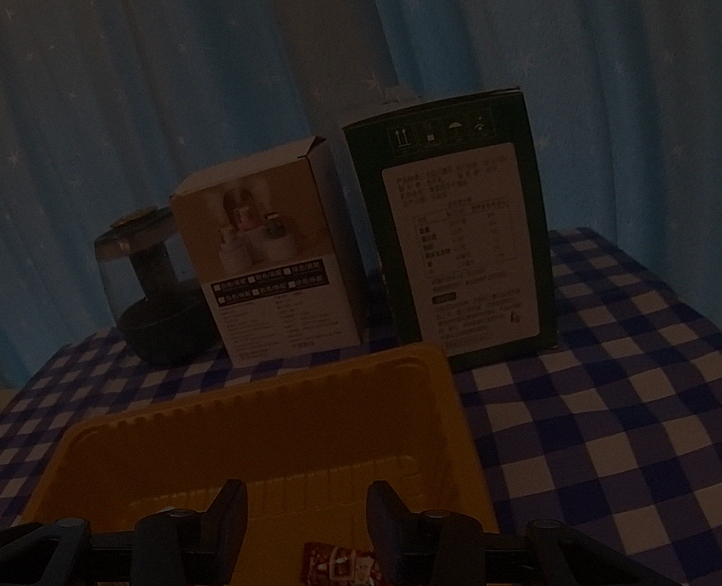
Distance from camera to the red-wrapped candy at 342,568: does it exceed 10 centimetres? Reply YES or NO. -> YES.
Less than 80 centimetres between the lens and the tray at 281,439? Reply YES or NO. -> YES.
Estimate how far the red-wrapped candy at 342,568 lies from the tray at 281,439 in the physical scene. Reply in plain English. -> The 3D distance between the tray at 281,439 and the red-wrapped candy at 342,568 comes to 10.3 centimetres.
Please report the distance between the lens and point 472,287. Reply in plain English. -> In camera coordinates, point 472,287 has a depth of 36.2 centimetres.
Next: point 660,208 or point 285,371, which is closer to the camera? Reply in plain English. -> From the camera's viewpoint, the closer of point 660,208 and point 285,371 is point 285,371.
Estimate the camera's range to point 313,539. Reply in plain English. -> Seen from the camera, point 313,539 lies at a depth of 26.7 centimetres.
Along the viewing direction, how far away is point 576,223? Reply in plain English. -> As far as I can tell, point 576,223 is 62.7 centimetres from the camera.
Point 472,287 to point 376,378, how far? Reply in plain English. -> The actual distance between point 472,287 and point 376,378 is close to 11.2 centimetres.
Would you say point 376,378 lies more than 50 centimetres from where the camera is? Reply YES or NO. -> NO.
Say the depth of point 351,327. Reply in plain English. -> The estimated depth of point 351,327 from the camera is 46.2 centimetres.
